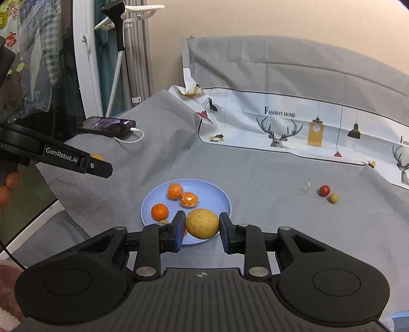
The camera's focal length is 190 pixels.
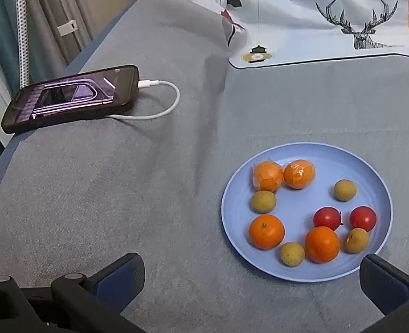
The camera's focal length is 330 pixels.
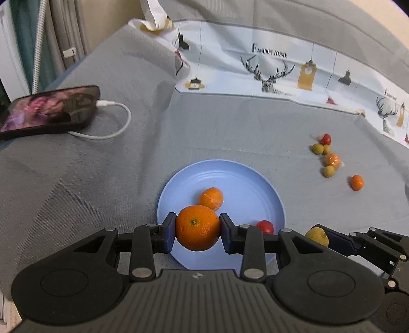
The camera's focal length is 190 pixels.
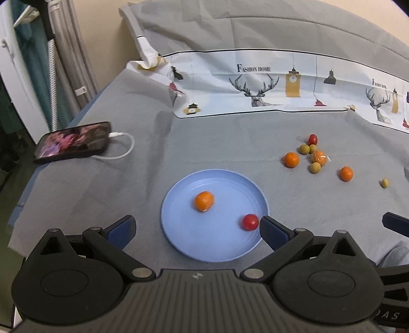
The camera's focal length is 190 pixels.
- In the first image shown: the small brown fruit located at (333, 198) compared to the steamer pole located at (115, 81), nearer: the small brown fruit
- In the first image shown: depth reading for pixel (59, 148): 11 cm
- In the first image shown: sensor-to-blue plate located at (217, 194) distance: 46 cm
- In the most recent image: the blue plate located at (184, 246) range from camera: 31 cm
